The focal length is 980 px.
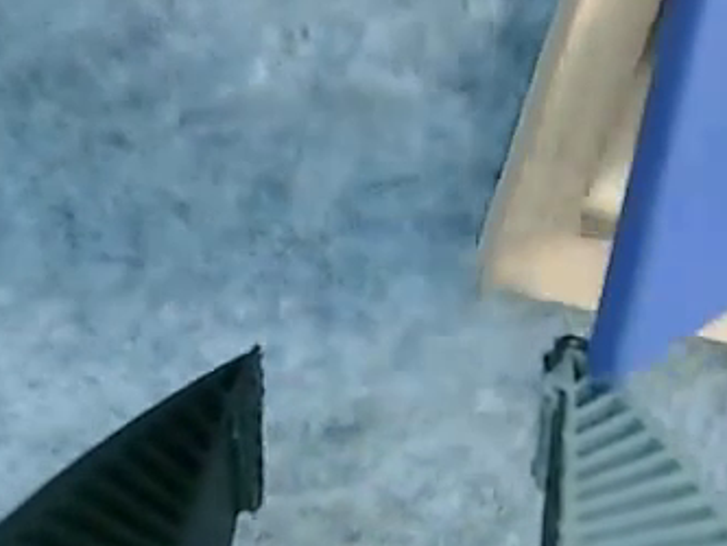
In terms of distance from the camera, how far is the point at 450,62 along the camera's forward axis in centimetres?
12.6

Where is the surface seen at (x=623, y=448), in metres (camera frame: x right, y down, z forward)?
(0.028, 0.019, 0.109)

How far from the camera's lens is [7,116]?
12.8cm

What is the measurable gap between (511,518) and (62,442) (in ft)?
0.232

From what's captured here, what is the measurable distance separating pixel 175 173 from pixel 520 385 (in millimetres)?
59

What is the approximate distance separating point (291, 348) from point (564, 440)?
0.155 feet

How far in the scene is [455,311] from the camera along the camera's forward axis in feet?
0.464

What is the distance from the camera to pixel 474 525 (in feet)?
0.516

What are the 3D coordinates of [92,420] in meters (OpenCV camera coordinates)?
(-0.041, 0.022, 0.149)

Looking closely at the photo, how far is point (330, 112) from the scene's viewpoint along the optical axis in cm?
12.9

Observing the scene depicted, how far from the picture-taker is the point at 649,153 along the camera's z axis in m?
0.110

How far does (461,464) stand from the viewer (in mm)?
153

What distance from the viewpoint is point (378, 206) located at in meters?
0.134

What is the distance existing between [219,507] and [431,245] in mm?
47

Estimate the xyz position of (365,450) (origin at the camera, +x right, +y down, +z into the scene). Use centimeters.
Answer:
(0.0, 2.7, 15.1)

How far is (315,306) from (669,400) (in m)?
0.054

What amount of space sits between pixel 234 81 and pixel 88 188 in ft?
0.084

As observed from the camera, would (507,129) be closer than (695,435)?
Yes

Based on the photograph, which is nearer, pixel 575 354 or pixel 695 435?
pixel 575 354

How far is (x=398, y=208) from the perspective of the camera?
13.5 centimetres

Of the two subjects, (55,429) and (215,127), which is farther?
(55,429)
